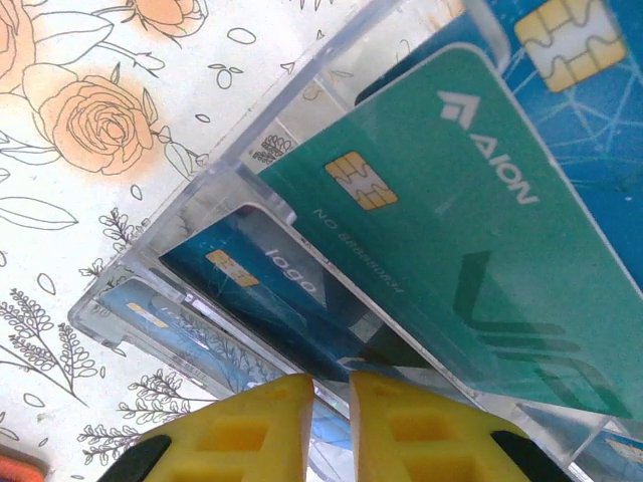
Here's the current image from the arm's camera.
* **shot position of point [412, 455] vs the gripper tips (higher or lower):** lower
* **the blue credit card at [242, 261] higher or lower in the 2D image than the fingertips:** higher
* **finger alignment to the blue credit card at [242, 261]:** 2cm left and 4cm up
